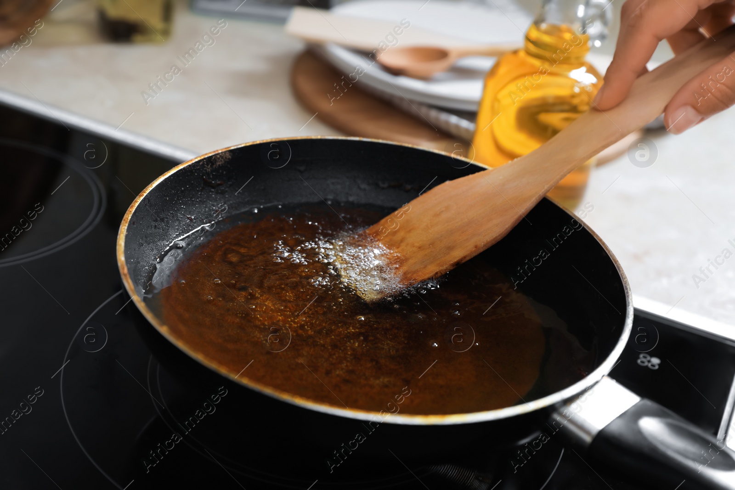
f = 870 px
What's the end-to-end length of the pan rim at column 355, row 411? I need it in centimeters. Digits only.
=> 22.1
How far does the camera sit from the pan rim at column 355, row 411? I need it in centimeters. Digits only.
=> 37.8
